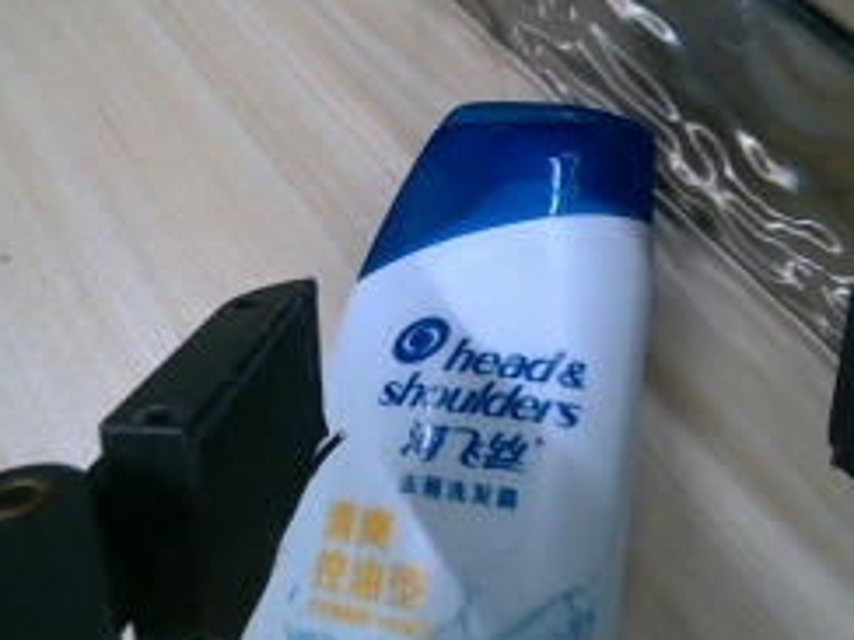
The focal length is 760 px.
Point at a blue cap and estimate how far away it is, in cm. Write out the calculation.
Location: (523, 162)
Edges: (400, 193), (651, 146)
Size in pixels = sqrt((651 - 400)^2 + (193 - 146)^2) = 255 px
True size: about 4.8 cm
Distance from the camera = focal length * true size / size in pixels = 760 * 4.8 / 255 = 14.3 cm
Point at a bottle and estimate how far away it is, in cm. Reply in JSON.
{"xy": [446, 585], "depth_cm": 11.3}
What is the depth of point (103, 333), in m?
0.17
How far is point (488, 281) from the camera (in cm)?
12.8
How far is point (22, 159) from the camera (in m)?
0.19
